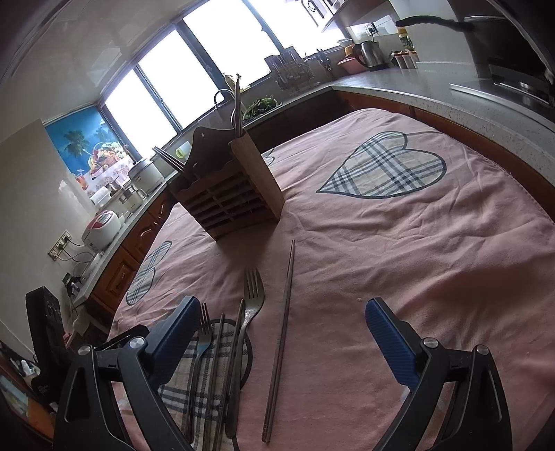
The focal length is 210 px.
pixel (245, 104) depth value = 158 cm
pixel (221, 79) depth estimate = 158 cm
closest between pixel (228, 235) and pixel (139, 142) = pixel (228, 235)
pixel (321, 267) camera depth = 21 cm
